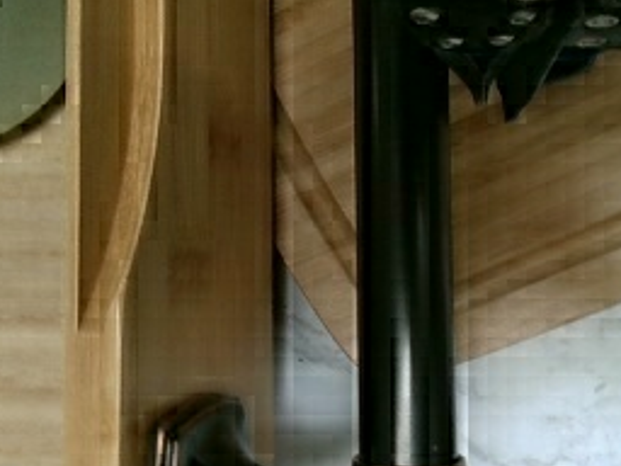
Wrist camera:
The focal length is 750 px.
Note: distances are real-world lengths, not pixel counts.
straight-line distance the point at column 57, row 438 to the point at column 602, row 297: 17 centimeters.
straight-line distance the point at column 282, row 144 to the point at column 585, row 345: 11 centimeters.
straight-line distance the point at column 275, row 83 to the point at column 302, row 316: 8 centimeters.
viewer distance to the point at column 534, row 105: 22 centimeters.
viewer distance to the point at column 275, row 83: 24 centimeters.
the point at column 602, row 297 z-depth: 22 centimeters.
